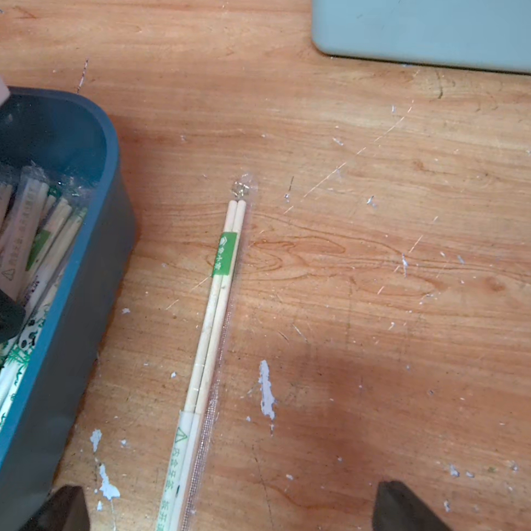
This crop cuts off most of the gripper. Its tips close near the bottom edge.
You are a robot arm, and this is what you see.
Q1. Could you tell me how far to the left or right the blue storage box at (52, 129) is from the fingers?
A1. 0.105 m left

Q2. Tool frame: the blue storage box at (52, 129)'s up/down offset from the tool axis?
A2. 0.072 m up

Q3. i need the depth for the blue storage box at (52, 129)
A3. Roughly 0.214 m

